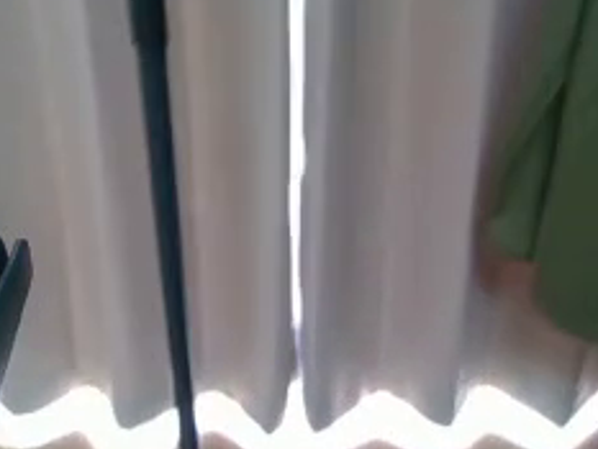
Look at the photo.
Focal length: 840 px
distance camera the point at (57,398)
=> 50.7 inches
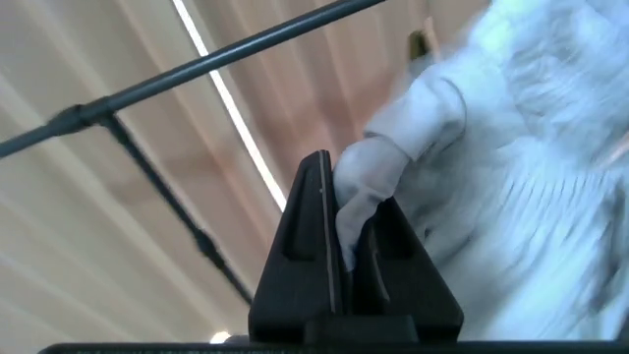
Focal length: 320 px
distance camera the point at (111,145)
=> 30.9 inches
